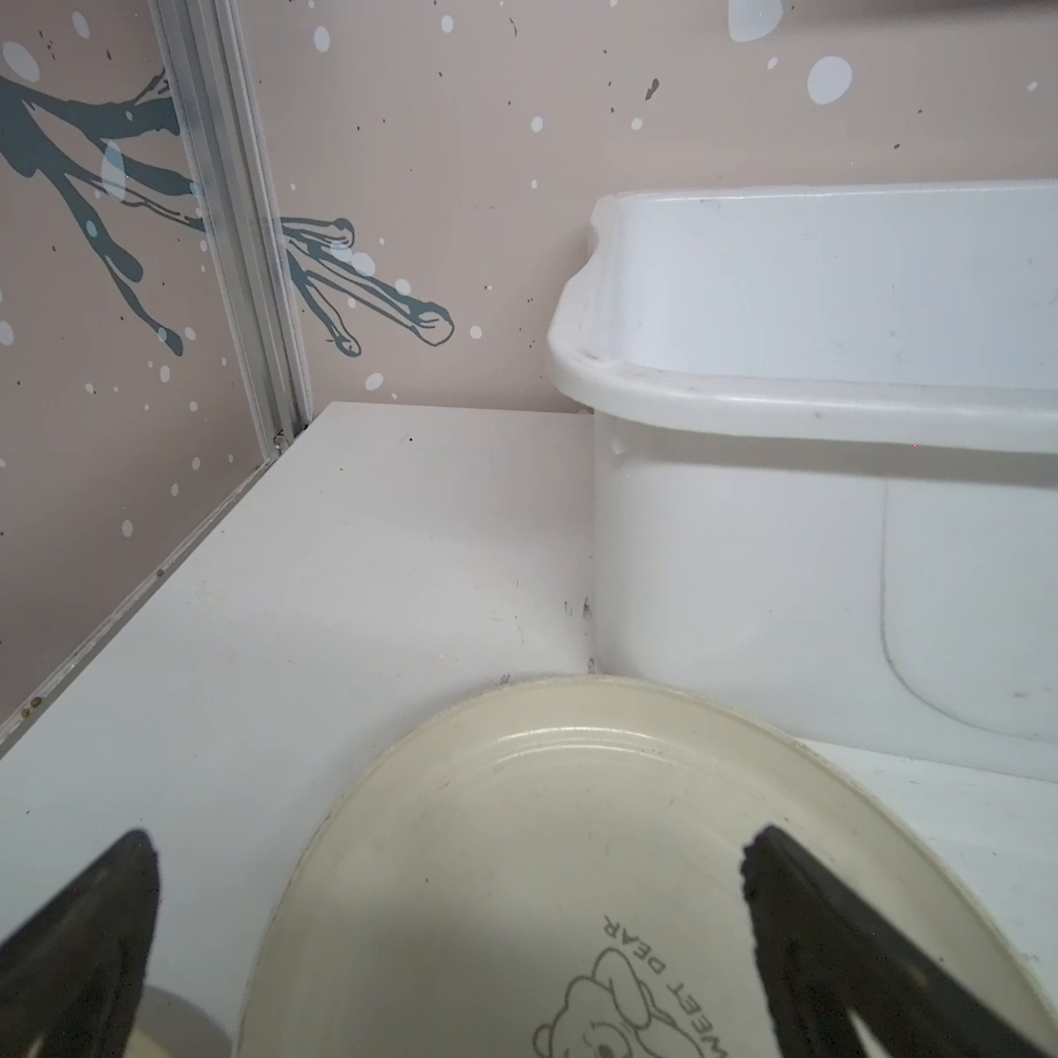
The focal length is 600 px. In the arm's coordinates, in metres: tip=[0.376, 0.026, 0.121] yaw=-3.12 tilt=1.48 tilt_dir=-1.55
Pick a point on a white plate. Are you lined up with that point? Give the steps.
White plate: at (513, 909)
Where the gripper would land if lowered straight down: below the image
Gap right in the image ≈ 0.017 m
Gap up in the image ≈ 0.045 m
Image right, in the arm's axes = (cos(yaw), sin(yaw)) = (cos(-3.12), sin(-3.12)) = (-1.000, -0.022)
Image up, in the arm's axes = (-sin(yaw), cos(yaw)) = (0.022, -1.000)
Move = gap right * image right + gap up * image up = 0.017 * (-1.000, -0.022) + 0.045 * (0.022, -1.000) = (-0.016, -0.045) m
Goal = tip + move = (0.376, 0.026) + (-0.016, -0.045) = (0.360, -0.019) m
Length of the move = sqrt((-0.016)^2 + (-0.045)^2) = 0.048 m
Lined up (within 0.02 m)? 0.048 >= 0.02, so no
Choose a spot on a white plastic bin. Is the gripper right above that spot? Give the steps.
White plastic bin: at (948, 402)
Where the gripper would land if lowered straight down: below the image
Gap right in the image ≈ 0.117 m
Gap up in the image ≈ 0.071 m
Image right, in the arm's axes = (cos(yaw), sin(yaw)) = (cos(-3.12), sin(-3.12)) = (-1.000, -0.022)
Image up, in the arm's axes = (-sin(yaw), cos(yaw)) = (0.022, -1.000)
Move = gap right * image right + gap up * image up = 0.117 * (-1.000, -0.022) + 0.071 * (0.022, -1.000) = (-0.115, -0.074) m
Goal = tip + move = (0.376, 0.026) + (-0.115, -0.074) = (0.261, -0.048) m
Length of the move = sqrt((-0.115)^2 + (-0.074)^2) = 0.137 m
Lined up (within 0.02 m)? 0.137 >= 0.02, so no
